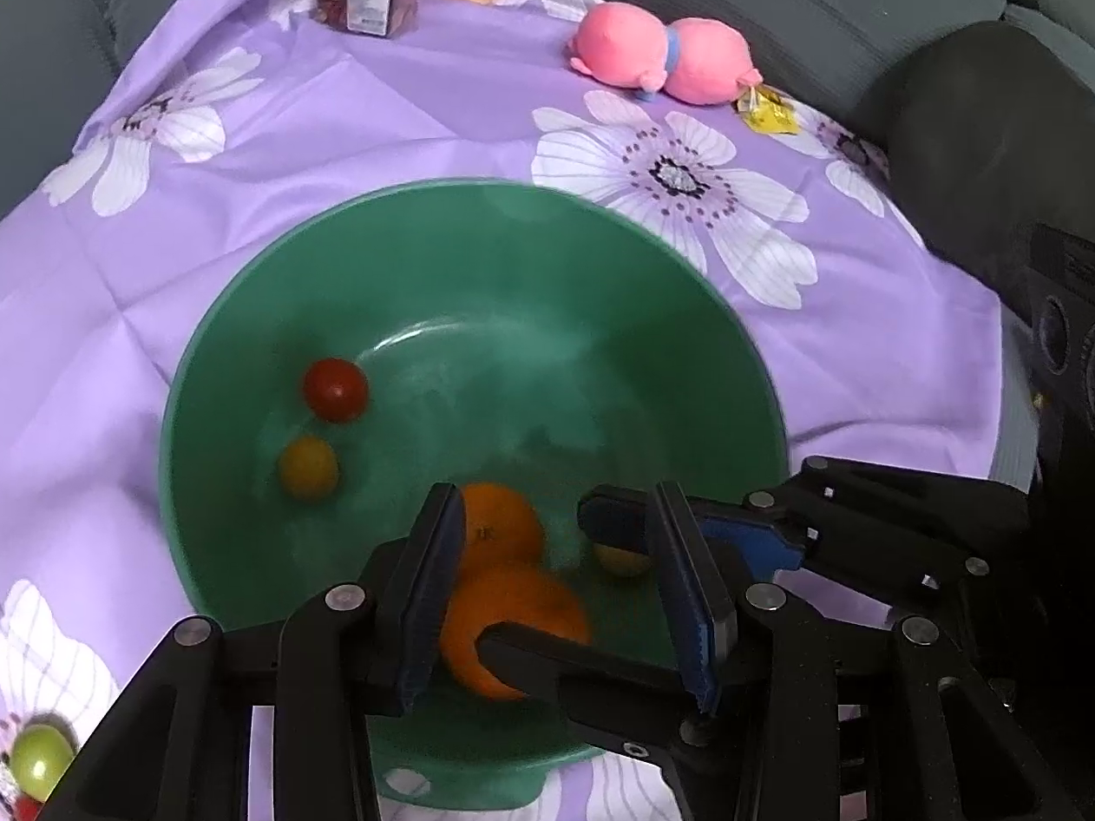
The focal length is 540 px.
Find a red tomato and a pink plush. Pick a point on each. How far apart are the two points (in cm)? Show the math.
Red tomato: pixel (337, 390), depth ≈ 20.8 cm
Pink plush: pixel (665, 55), depth ≈ 42.2 cm
Gap across the image ≈ 34.2 cm
Depth gap = 42.2 − 20.8 = 21.4 cm
Straight-line distance = √(gap across the image² + depth gap²) = √(34.2² + 21.4²) = 40.3 cm
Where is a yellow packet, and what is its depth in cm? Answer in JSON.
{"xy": [769, 111], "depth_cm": 49.4}
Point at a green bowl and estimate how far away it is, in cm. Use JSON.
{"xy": [426, 250], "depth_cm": 21.8}
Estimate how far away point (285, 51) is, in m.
0.376
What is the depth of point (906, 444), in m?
0.267
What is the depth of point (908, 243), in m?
0.440
